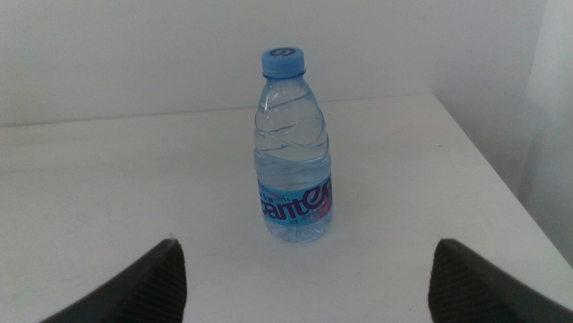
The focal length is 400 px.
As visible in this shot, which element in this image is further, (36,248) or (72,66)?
(72,66)

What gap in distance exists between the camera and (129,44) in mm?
588

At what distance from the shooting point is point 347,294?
31.1cm

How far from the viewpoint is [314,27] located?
0.582 meters

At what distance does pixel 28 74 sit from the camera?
1.995 ft

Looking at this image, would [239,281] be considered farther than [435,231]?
No

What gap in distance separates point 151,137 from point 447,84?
1.485ft

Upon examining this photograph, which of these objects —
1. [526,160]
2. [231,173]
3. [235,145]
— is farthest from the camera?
[526,160]

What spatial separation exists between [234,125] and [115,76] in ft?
0.646

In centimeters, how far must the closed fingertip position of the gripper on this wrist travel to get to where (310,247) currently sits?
24.5

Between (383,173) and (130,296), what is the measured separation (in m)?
0.396

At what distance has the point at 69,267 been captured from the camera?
35.9 centimetres

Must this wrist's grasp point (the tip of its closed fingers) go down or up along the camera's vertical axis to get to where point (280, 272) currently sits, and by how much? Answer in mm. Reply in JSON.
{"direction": "down", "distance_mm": 58}

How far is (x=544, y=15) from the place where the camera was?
0.575 meters

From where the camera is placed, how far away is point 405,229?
1.216 feet

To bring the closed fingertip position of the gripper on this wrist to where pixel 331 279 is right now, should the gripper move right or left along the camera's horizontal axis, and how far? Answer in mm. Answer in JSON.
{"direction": "right", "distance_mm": 34}

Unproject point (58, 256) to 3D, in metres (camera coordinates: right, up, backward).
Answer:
(-0.204, -0.085, -0.373)

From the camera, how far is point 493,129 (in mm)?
673

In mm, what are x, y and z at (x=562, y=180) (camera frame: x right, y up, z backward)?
(400, -25, -576)

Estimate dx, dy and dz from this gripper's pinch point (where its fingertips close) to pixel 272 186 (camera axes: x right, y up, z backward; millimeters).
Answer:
(-14, 13, -213)

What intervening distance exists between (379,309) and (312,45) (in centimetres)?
41.0

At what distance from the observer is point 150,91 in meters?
0.624

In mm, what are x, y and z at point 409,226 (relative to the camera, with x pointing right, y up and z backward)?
(118, -58, -372)

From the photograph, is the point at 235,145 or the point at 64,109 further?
the point at 64,109

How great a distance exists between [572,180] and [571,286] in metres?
0.320

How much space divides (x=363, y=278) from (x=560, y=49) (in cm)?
46.0

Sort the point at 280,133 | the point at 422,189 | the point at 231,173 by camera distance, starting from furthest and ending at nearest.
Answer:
the point at 231,173
the point at 422,189
the point at 280,133
